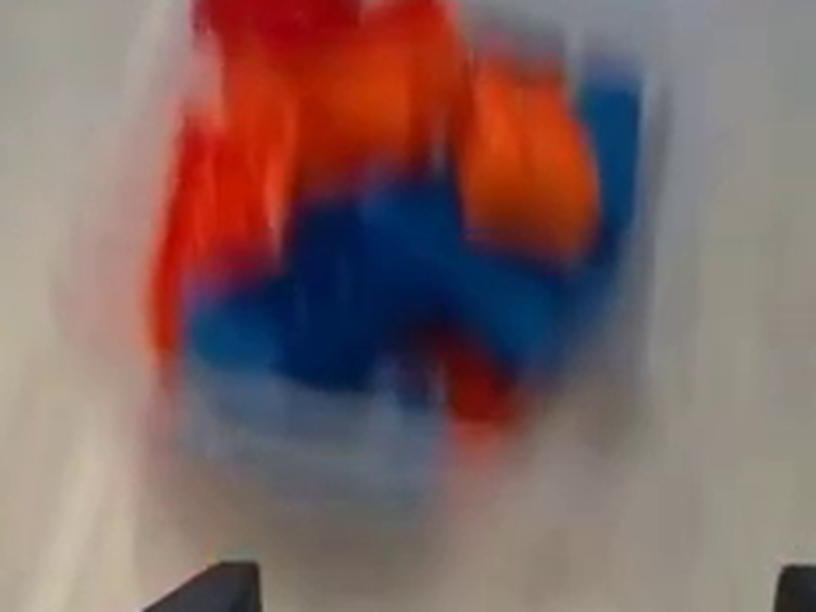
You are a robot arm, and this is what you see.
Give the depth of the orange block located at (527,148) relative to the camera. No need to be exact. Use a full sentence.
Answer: The distance from the camera to the orange block located at (527,148) comes out to 12 in.
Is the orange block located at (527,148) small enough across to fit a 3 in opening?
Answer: yes
